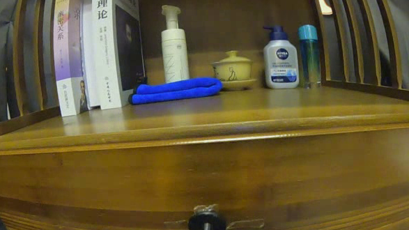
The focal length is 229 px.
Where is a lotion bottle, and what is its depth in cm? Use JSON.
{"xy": [281, 61], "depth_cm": 36.0}
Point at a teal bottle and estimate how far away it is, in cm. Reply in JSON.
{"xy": [308, 54], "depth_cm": 35.5}
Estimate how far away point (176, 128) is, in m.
0.143
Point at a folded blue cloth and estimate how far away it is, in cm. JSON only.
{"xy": [176, 90], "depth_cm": 31.8}
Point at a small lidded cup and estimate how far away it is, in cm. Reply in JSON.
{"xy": [232, 68], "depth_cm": 36.5}
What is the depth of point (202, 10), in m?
0.409
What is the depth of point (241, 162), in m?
0.138
